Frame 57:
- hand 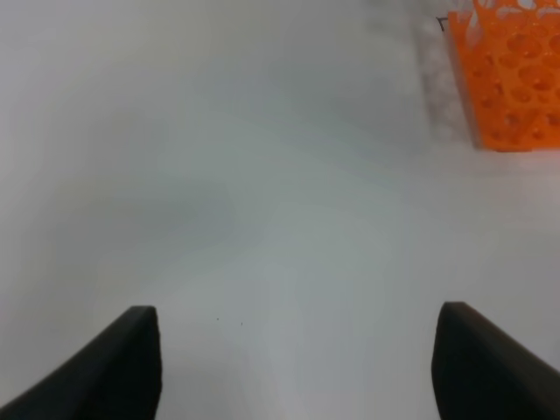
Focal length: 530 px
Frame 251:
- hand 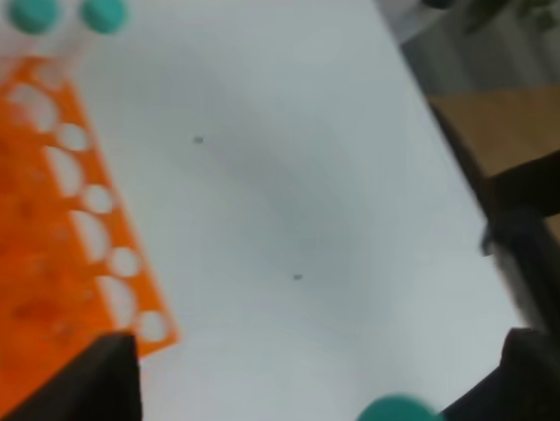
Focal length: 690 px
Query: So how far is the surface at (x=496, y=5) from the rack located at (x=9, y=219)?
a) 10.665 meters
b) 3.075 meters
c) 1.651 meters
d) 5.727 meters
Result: c) 1.651 meters
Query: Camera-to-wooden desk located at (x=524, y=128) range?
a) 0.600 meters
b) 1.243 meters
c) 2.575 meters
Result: c) 2.575 meters
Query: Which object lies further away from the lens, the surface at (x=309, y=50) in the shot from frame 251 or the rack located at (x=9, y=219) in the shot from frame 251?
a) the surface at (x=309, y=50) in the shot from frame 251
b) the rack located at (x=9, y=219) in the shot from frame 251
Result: a) the surface at (x=309, y=50) in the shot from frame 251
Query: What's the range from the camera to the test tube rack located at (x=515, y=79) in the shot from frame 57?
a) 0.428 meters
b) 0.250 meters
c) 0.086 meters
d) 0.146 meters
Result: a) 0.428 meters
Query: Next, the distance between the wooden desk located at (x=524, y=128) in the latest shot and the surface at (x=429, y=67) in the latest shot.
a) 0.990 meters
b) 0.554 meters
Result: b) 0.554 meters
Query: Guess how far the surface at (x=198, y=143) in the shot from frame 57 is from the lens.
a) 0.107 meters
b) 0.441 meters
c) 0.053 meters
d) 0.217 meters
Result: b) 0.441 meters
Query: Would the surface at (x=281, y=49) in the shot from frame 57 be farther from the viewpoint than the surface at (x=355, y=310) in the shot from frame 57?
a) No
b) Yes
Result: b) Yes
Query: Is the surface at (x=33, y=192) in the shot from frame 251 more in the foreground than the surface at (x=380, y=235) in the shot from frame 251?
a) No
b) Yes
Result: b) Yes
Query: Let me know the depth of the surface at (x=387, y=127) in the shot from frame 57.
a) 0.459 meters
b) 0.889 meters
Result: a) 0.459 meters
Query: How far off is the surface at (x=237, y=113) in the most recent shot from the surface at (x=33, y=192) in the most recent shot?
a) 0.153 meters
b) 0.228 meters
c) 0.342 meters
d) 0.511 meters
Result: b) 0.228 meters
